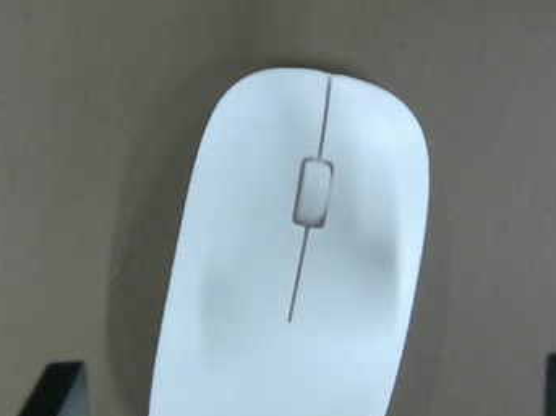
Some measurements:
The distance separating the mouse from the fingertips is 0.9 in.
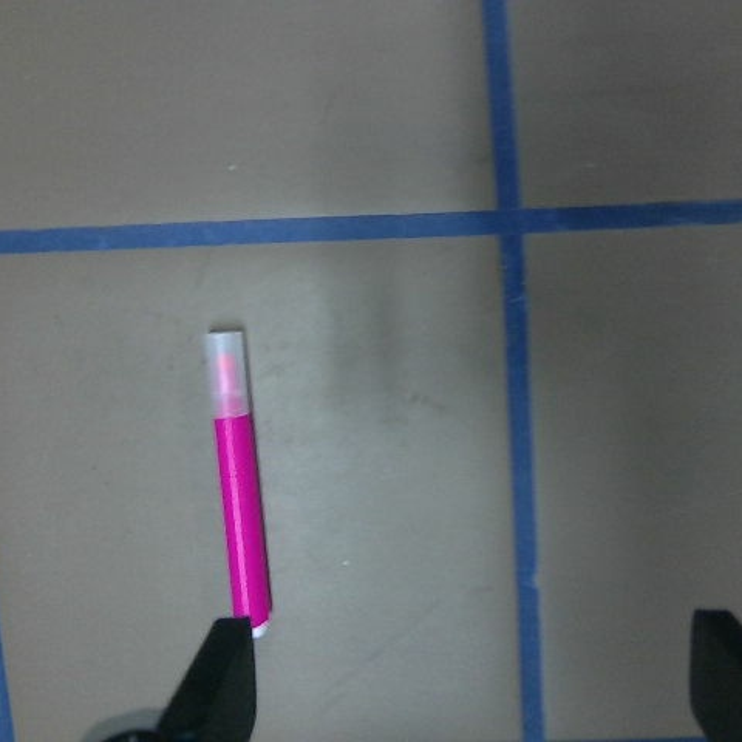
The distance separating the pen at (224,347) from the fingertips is 7.1 in.
